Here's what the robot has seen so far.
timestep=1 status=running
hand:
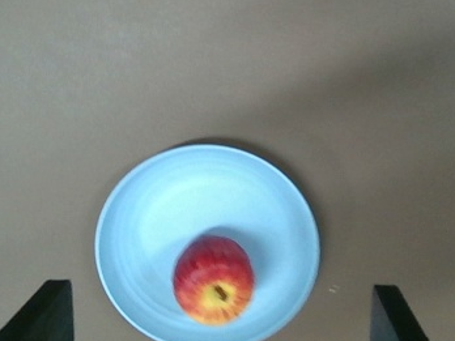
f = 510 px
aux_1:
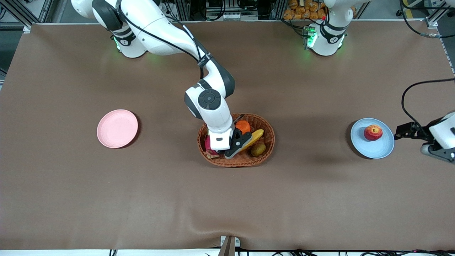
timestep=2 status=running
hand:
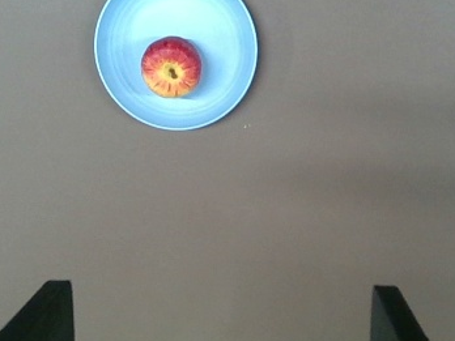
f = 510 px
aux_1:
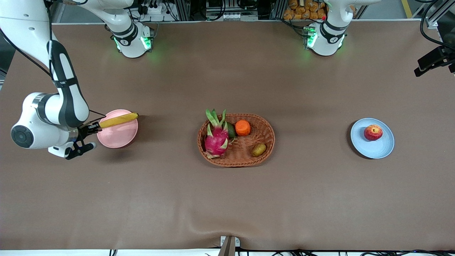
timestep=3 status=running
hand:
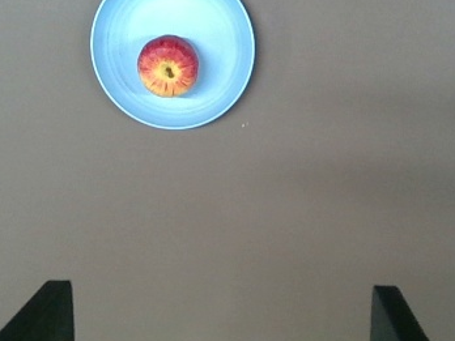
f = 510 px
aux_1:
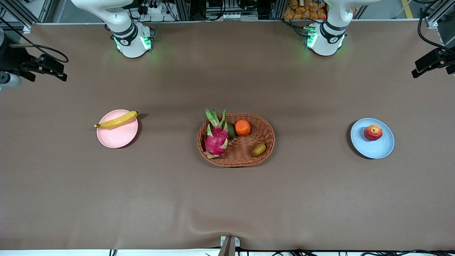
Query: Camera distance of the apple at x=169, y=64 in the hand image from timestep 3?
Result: It's 57.2 centimetres away.
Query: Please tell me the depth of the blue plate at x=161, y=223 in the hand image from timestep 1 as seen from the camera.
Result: Around 47.9 centimetres.
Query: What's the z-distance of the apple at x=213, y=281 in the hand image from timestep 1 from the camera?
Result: The camera is 42.9 centimetres from the apple at x=213, y=281 in the hand image from timestep 1.
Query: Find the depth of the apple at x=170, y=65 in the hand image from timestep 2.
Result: Its depth is about 57.6 centimetres.
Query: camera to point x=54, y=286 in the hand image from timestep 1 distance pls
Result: Close to 14.9 centimetres.
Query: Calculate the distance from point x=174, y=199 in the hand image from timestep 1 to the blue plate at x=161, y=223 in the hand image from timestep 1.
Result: 2.6 centimetres
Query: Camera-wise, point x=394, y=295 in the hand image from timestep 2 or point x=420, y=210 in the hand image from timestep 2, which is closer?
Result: The nearer one is point x=394, y=295 in the hand image from timestep 2.
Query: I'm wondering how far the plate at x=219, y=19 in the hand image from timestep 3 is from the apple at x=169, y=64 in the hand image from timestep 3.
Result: They're about 9.0 centimetres apart.
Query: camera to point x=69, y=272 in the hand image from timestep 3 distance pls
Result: The depth is 73.6 centimetres.
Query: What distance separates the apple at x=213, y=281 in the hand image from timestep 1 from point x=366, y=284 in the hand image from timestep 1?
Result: Somewhere around 16.1 centimetres.
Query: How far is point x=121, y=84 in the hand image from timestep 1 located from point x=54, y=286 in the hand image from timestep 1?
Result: My estimate is 32.4 centimetres.
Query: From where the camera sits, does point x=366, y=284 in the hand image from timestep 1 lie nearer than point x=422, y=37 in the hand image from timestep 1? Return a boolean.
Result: False
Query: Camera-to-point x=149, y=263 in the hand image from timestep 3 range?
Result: I'd estimate 72.1 centimetres.
